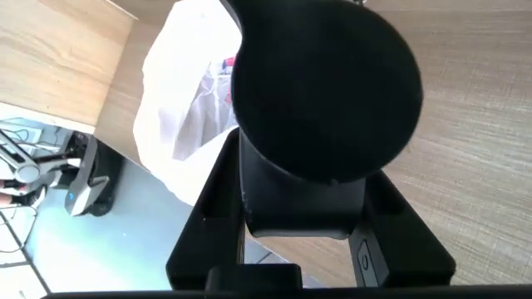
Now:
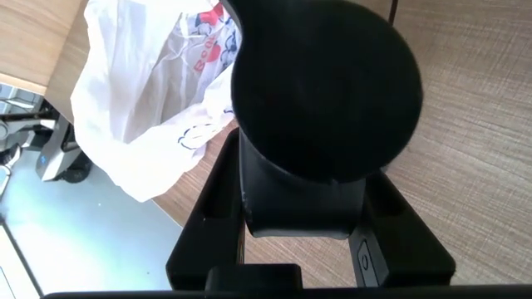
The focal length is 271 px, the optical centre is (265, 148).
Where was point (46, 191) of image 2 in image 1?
[73, 225]
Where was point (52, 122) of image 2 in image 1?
[78, 160]
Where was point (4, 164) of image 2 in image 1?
[30, 205]
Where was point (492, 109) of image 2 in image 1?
[437, 108]
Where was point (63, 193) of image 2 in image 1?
[90, 226]
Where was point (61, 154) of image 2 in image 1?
[87, 189]
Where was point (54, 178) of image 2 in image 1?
[82, 213]
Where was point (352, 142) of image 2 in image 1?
on the gripper
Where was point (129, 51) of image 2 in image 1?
[173, 92]
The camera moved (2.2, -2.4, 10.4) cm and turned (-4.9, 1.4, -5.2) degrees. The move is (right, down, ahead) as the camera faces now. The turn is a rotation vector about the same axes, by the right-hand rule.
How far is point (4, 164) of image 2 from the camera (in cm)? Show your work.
Match in image 1: (30, 205)
Lens distortion: small
Corrected for the turn = (30, 205) rotated by (4.9, -1.4, 5.2) degrees = (18, 160)
Parallax in x = 18 - 4 = 14 px
Pixels from centre = 18 - 265 = -247 px
Depth = (focal length · move right - pixels from centre · move ahead) / parallax = (271 · 2.2 - (-247) · 10.4) / 14 = (596.2 - (-2568.8)) / 14 = 3165 / 14 = 226.1 cm
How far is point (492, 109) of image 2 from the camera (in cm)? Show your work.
Match in image 1: (437, 108)
Lens distortion: small
Corrected for the turn = (437, 108) rotated by (4.9, -1.4, 5.2) degrees = (434, 100)
Parallax in x = 434 - 492 = -58 px
Pixels from centre = 434 - 265 = 169 px
Depth = (focal length · move right - pixels from centre · move ahead) / parallax = (271 · 2.2 - 169 · 10.4) / (-58) = (596.2 - 1757.6) / (-58) = -1161.4 / (-58) = 20.0 cm
